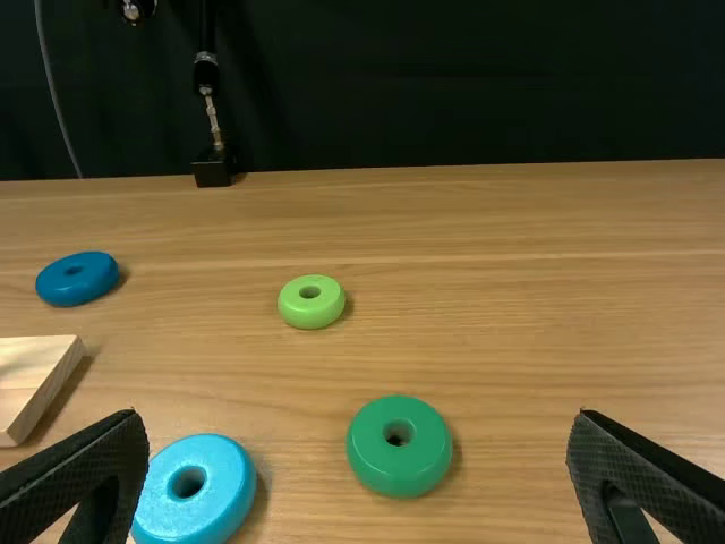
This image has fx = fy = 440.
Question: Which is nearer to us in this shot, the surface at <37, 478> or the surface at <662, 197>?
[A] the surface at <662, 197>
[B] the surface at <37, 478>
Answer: B

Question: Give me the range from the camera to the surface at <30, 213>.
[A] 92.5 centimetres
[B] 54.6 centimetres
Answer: B

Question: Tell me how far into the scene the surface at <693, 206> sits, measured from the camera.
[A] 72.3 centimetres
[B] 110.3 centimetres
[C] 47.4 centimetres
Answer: C

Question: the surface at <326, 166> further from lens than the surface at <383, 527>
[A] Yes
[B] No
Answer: A

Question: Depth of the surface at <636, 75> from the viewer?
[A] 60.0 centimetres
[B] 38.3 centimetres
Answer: A

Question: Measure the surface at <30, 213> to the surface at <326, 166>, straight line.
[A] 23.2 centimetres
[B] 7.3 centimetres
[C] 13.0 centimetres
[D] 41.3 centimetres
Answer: D

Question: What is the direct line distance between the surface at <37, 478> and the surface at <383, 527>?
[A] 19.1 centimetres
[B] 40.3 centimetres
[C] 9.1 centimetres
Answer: A

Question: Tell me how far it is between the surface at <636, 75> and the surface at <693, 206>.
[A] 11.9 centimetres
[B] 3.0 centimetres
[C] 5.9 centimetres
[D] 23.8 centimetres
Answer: D

